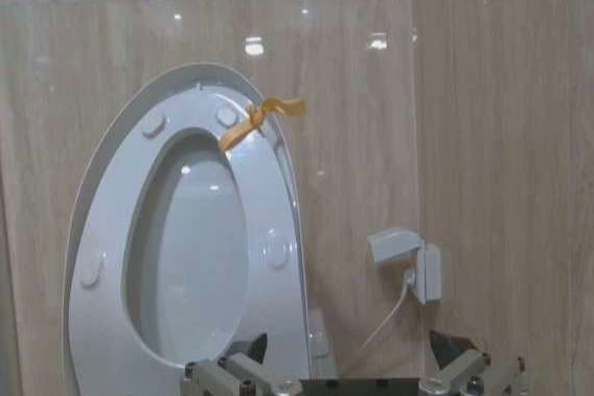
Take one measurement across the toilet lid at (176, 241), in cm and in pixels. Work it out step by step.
Actual size ≈ 37.9 cm
Endpoints: (67, 250), (299, 232)
Size in the image = √((299 - 67)² + (250 - 232)²) = 233 px
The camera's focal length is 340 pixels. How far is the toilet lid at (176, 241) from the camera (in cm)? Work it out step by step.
Distance = focal length · actual size / size in the image = 340 · 37.9 / 233 = 55.3 cm
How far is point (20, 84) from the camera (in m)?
0.826
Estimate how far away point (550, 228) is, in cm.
39.4
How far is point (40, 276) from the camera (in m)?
0.821
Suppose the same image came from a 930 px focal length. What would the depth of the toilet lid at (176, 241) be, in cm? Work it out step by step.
Distance = focal length · actual size / size in the image = 930 · 37.9 / 233 = 151.3 cm
